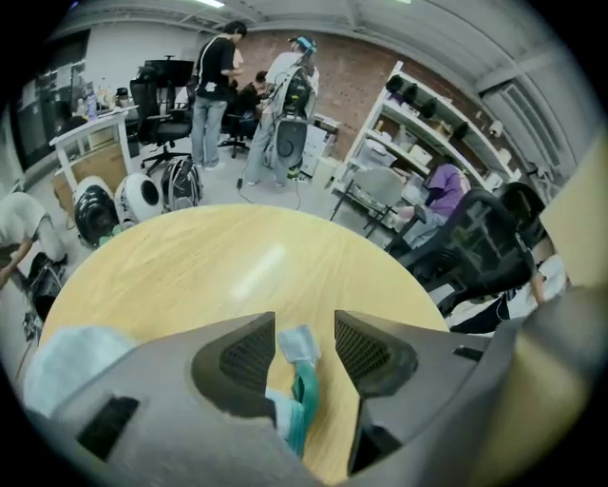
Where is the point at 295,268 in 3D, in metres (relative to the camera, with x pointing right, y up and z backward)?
(-0.010, -0.033, -0.178)

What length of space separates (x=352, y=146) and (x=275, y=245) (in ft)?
6.580

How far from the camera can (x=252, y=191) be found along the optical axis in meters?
1.477

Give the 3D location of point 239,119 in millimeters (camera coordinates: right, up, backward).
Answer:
(-881, 1689, -1514)

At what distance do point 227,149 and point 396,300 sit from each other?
2.766 m

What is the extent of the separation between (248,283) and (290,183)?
1940mm

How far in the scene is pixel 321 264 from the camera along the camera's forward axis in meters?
0.195

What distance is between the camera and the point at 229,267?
149mm

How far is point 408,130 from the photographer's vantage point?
5.069 feet

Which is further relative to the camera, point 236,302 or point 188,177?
point 188,177

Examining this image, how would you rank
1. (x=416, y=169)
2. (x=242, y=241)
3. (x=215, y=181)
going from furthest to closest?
(x=416, y=169), (x=215, y=181), (x=242, y=241)

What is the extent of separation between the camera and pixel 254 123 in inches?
64.39

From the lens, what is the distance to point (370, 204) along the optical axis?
1.322 meters

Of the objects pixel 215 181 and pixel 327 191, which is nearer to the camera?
pixel 215 181

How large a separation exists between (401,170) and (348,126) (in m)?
1.192

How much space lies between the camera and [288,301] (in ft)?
0.495

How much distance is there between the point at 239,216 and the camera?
0.194m
